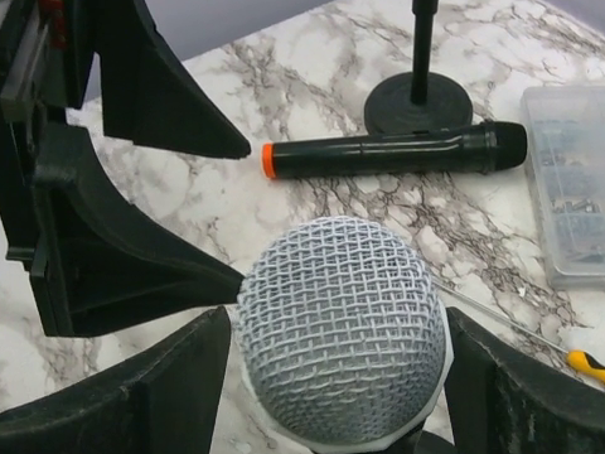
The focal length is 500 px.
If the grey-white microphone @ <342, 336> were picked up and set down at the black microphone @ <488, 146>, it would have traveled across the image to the right.
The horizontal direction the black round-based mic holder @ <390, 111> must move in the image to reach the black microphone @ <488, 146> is right.
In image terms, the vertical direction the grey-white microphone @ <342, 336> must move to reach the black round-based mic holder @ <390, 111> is up.
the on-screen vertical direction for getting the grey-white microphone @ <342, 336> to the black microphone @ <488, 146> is up
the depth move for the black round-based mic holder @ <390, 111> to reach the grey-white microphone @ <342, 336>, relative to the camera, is closer
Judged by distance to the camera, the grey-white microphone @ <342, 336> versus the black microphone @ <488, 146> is closer.
